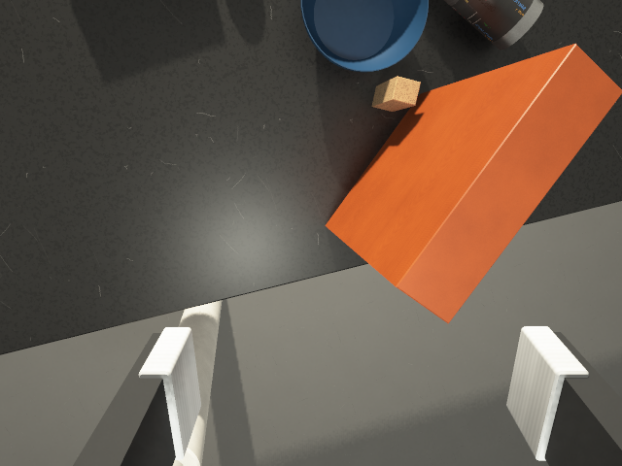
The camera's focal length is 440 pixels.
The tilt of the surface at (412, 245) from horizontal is 90 degrees.
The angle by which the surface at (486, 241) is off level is 0 degrees.
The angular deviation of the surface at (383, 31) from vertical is 90 degrees.
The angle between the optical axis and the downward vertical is 14 degrees.
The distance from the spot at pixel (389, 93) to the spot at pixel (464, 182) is 0.20 metres.
